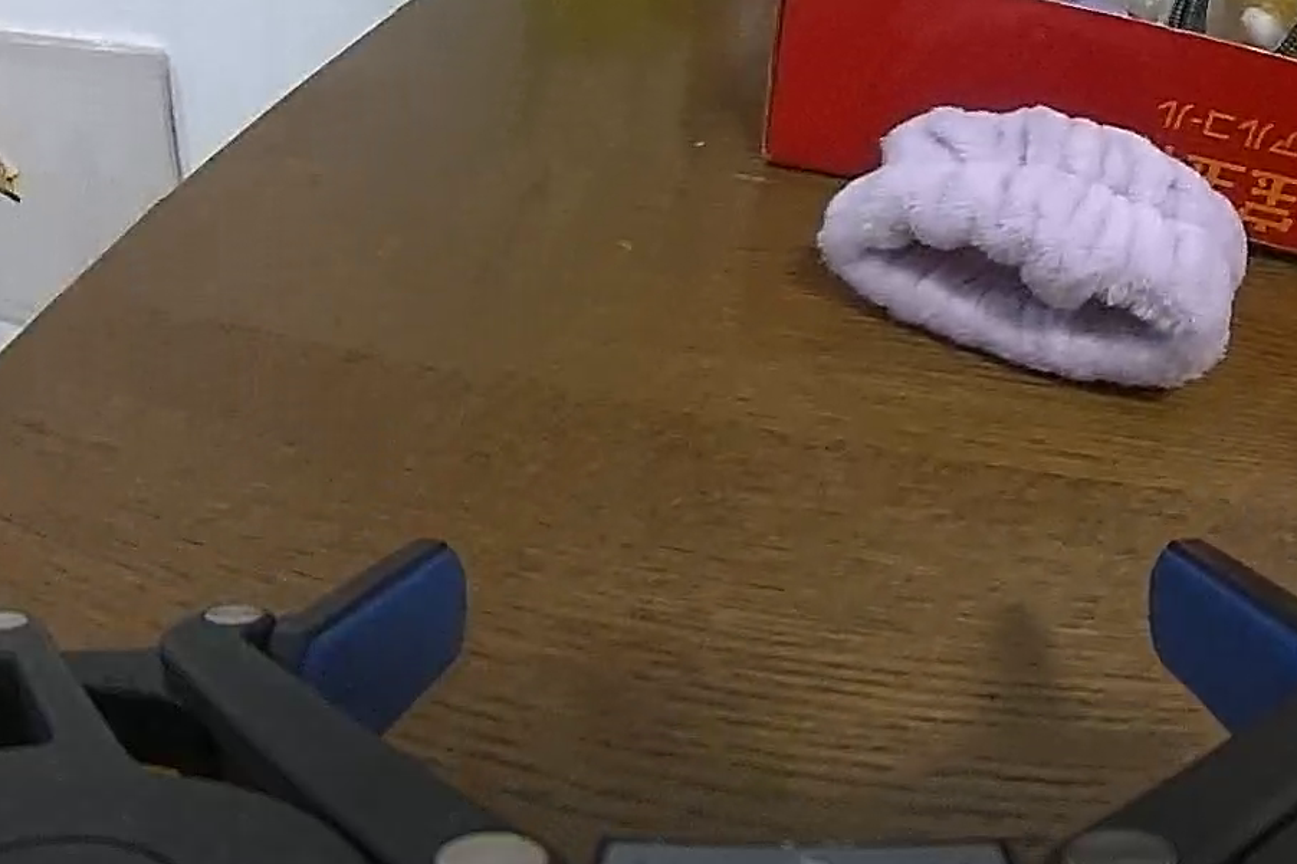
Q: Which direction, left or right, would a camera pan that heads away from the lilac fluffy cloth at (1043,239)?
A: Left
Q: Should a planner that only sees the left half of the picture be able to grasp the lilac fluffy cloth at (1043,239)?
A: No
